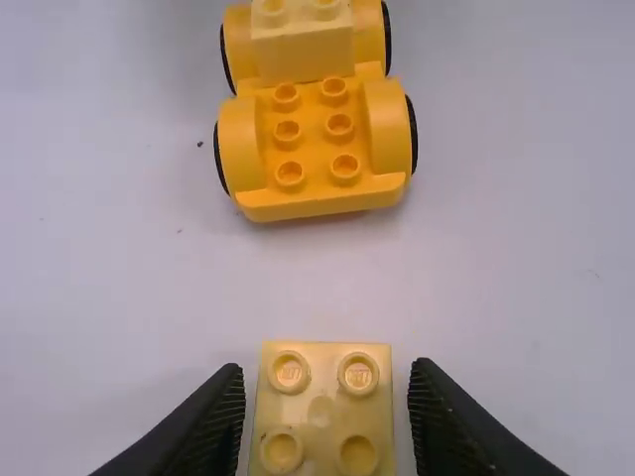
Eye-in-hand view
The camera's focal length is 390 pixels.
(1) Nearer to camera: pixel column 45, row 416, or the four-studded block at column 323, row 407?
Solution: The four-studded block at column 323, row 407.
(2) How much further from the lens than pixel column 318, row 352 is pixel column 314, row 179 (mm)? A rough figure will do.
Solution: 22 millimeters.
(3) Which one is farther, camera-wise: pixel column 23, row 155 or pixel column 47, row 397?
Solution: Pixel column 23, row 155.
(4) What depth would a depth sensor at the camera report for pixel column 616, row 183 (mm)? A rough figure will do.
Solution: 127 millimeters.
